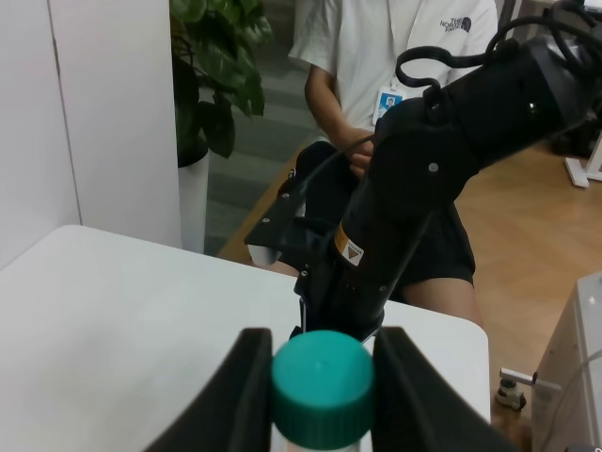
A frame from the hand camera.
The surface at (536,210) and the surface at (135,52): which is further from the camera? The surface at (536,210)
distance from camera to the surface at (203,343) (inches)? Roughly 23.5 inches
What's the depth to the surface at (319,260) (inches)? Roughly 16.8 inches
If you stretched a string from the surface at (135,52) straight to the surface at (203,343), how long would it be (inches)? Roughly 18.2 inches
